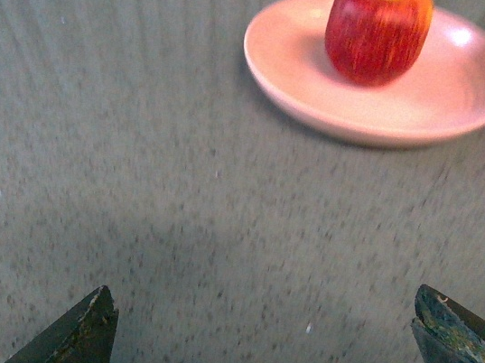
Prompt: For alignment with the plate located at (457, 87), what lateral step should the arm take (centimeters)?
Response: right: 17.0

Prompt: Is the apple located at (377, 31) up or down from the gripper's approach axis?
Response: up

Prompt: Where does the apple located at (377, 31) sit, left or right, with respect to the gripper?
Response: right

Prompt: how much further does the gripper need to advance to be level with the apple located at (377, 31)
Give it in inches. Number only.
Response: 7.3

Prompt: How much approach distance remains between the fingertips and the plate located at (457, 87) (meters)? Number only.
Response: 0.209

